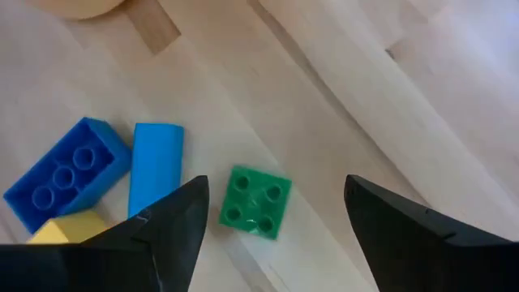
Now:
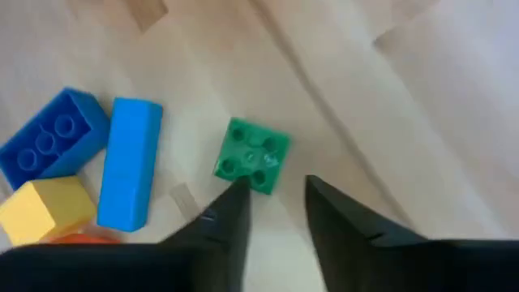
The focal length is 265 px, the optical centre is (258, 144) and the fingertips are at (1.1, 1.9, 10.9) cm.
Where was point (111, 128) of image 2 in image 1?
[134, 155]
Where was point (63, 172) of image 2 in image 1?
[82, 207]
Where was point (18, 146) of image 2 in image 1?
[32, 184]
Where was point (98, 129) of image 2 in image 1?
[121, 157]
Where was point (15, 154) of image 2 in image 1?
[29, 193]
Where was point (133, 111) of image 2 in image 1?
[156, 135]
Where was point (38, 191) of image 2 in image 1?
[62, 229]
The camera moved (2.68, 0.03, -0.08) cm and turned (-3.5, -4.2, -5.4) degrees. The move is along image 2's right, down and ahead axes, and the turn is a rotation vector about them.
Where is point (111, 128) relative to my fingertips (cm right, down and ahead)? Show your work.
In image 1: (134, 155)
Lens distortion: small
Without the rotation = (134, 155) rotated by (3.5, 4.2, 5.4) degrees = (157, 128)
Shift in x = 157 − 111 = 46 px
Pixels from centre = 157 − 258 = -101 px
Depth = (focal length × move right − pixels from centre × move ahead) / shift = (265 × 2.68 − (-101) × (-0.08)) / 46 = (710.2 − 8.08) / 46 = 702.12 / 46 = 15.3 cm
Right of the camera = (x − centre x) × depth / focal length = (111 − 258) × 15.3 / 265 = -8.5 cm
Down from the camera = (y − centre y) × depth / focal length = (128 − 144) × 15.3 / 265 = -0.9 cm
From the fingertips = (right, down, depth) − fingertips = (-8.5, -0.9, 15.3) − (1.1, 1.9, 10.9) = (-9.6, -2.8, 4.4) cm
Would closing now pinch that exact spot? no
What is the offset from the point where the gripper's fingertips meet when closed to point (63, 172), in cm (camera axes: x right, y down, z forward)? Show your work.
In image 1: (82, 207)
Lens distortion: small
Without the rotation = (82, 207) rotated by (3.5, 4.2, 5.4) degrees = (106, 173)
Shift in x = 106 − 63 = 43 px
Pixels from centre = 106 − 258 = -152 px
Depth = (focal length × move right − pixels from centre × move ahead) / shift = (265 × 2.68 − (-152) × (-0.08)) / 43 = (710.2 − 12.16) / 43 = 698.04 / 43 = 16.2 cm
Right of the camera ≈ -12.1 cm
Down from the camera ≈ 1.7 cm
From the fingertips = (right, down, depth) − fingertips = (-12.1, 1.7, 16.2) − (1.1, 1.9, 10.9) = (-13.2, -0.2, 5.3) cm
Would closing now pinch that exact spot? no
